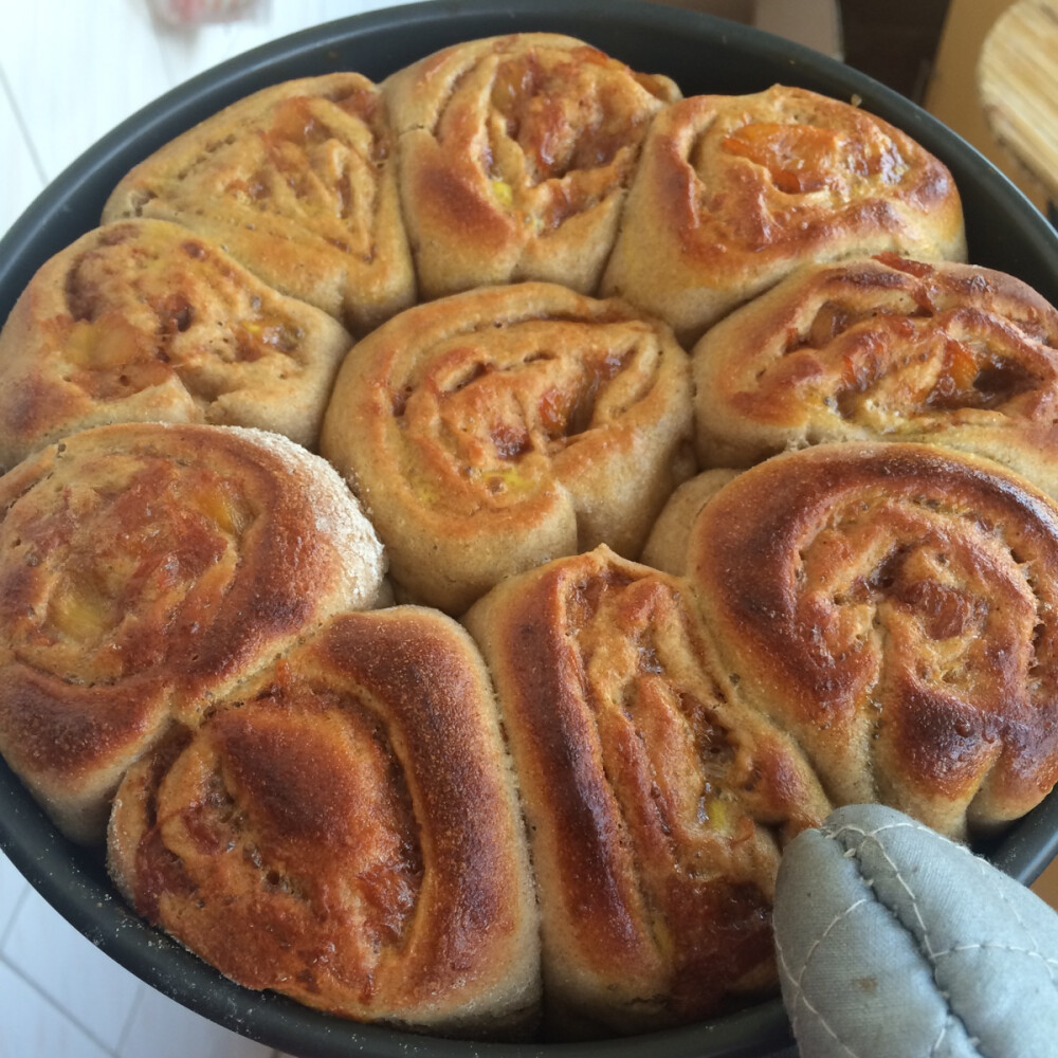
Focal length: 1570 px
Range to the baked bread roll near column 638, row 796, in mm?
311 millimetres
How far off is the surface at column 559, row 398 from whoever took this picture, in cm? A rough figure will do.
36 centimetres
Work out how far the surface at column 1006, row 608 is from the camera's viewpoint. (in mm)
324 millimetres
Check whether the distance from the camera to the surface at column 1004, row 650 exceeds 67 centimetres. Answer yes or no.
no
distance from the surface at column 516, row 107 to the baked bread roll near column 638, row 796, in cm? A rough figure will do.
19 centimetres
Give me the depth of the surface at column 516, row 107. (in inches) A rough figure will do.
16 inches
